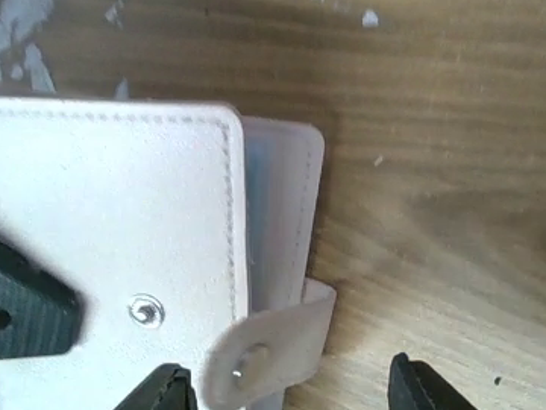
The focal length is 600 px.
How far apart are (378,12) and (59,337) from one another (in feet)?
0.359

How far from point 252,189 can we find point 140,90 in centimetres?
7.4

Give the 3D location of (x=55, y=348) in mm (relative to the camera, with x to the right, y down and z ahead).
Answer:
(-53, 35, 146)

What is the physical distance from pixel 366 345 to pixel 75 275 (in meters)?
0.073

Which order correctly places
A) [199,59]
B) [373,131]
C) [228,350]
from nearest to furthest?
[228,350], [373,131], [199,59]

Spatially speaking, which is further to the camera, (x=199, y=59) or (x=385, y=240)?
(x=199, y=59)

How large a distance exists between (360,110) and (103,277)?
0.240 feet

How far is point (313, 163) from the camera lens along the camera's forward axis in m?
0.148

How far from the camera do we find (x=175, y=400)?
0.292 ft

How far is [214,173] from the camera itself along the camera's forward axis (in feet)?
0.401

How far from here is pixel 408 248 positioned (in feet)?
0.463

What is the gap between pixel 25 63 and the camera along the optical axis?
0.226m

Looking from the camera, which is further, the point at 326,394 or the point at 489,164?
the point at 326,394

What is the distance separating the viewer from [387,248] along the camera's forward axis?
14.4 cm

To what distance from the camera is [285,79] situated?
15.7 centimetres

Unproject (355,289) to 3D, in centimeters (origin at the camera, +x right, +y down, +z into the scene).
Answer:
(2.1, 2.1, 15.1)

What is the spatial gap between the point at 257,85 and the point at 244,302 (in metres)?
0.063

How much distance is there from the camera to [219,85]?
0.171 meters

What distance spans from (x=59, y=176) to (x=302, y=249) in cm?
5.9

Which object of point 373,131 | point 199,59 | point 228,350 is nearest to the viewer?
point 228,350

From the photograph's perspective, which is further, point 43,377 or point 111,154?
point 43,377

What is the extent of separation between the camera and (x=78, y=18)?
206mm

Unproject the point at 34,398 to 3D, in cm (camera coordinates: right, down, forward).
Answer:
(-6.3, 5.1, 15.8)
